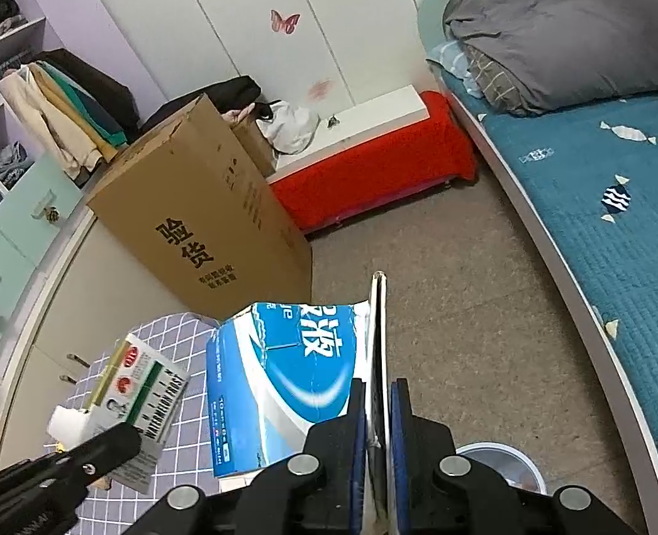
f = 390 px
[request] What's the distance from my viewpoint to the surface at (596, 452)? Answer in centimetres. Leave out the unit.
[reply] 69.7
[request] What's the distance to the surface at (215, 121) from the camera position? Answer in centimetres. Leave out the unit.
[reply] 121.5
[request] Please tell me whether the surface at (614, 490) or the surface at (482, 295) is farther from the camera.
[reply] surface at (482, 295)
